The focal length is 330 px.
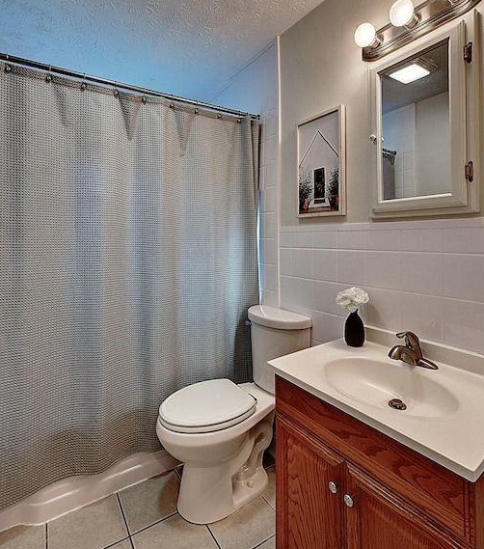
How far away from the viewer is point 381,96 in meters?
1.26

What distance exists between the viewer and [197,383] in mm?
1699

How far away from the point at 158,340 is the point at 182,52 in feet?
5.09

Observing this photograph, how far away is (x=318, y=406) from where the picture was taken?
3.15ft

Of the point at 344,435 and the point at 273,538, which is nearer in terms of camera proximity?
the point at 344,435

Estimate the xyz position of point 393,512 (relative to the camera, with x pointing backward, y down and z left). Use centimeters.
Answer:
(-76, 55, -35)

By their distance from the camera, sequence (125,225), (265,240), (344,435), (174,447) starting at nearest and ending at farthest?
(344,435)
(174,447)
(125,225)
(265,240)

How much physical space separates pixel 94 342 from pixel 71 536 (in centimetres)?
80

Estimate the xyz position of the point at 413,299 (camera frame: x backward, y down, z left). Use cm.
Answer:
(-119, 9, -61)

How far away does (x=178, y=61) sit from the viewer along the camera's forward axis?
1919mm

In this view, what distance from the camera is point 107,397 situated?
60.1 inches

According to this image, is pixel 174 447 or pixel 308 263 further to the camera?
pixel 308 263

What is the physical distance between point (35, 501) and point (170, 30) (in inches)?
88.9

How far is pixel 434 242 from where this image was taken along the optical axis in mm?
1125

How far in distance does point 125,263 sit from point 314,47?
1.32m

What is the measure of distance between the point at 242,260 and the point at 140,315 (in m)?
0.64

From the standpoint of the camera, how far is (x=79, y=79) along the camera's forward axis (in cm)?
150

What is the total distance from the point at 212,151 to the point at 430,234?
1174mm

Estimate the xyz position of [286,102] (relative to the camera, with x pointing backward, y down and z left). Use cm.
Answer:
(-173, -87, -23)

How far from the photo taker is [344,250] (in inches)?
56.2

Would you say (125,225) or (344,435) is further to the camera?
(125,225)

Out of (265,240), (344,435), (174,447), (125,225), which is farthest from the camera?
(265,240)

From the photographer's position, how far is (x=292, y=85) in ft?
5.52
